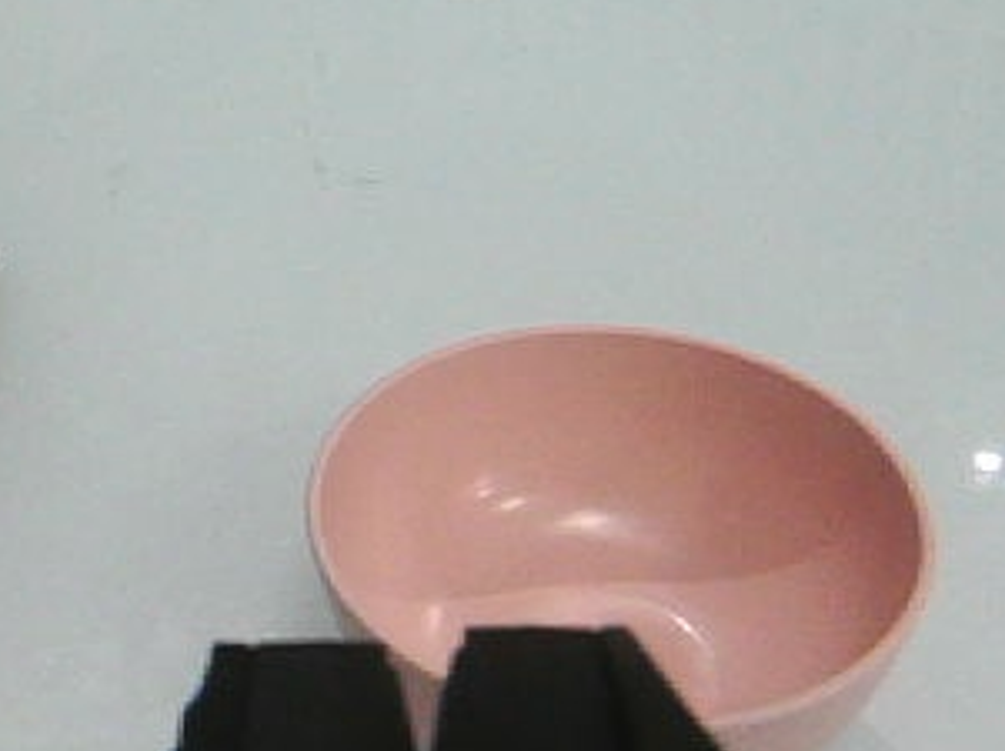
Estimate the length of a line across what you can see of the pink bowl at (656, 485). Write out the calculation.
True size ≈ 13.0 cm
Edges: (313, 495), (924, 586)
Size in pixels = √((924 − 313)² + (586 − 495)²) = 618 px
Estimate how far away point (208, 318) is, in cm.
52.0
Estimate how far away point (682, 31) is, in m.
0.704
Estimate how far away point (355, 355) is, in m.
0.504
